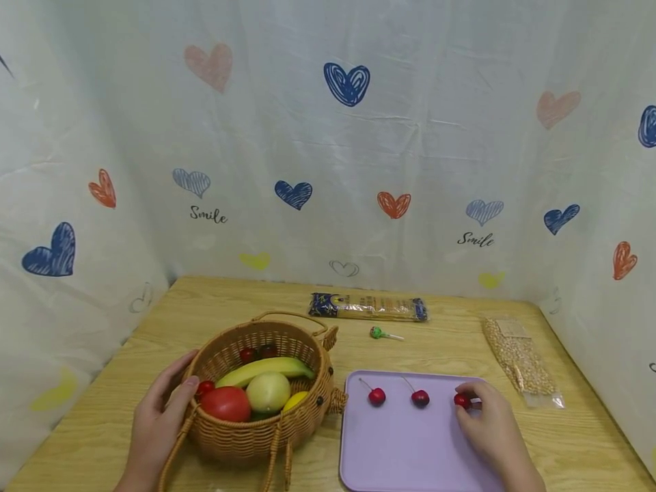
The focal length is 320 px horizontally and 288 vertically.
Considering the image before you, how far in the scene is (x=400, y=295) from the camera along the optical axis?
0.843m

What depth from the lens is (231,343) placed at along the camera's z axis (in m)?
0.620

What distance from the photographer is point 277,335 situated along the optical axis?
643 mm

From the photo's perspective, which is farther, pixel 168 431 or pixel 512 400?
pixel 512 400

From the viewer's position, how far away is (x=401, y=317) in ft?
2.547

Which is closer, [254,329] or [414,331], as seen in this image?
[254,329]

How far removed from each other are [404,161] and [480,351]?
0.525 metres

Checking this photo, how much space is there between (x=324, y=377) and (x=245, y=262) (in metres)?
0.443

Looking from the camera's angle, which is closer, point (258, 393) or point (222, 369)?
point (258, 393)

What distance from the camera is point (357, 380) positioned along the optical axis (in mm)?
630

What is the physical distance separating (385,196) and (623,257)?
476mm

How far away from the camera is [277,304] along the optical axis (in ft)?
2.664

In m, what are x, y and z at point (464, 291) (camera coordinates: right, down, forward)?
(0.380, 0.143, 0.845)

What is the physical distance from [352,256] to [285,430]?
448 millimetres

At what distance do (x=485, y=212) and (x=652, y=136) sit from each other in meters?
0.310

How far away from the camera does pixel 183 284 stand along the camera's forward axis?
0.861m

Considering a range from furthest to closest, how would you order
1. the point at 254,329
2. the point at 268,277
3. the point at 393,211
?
the point at 268,277, the point at 393,211, the point at 254,329

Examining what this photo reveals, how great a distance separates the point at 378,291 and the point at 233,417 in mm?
475

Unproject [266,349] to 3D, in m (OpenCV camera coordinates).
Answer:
(-0.116, 0.222, 0.635)

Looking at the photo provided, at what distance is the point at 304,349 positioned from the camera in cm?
64.1

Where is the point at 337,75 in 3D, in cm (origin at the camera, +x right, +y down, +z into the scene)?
(1.7, -30.8, 51.9)

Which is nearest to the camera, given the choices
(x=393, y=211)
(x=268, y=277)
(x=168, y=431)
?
(x=168, y=431)

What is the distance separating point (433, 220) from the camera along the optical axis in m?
0.686
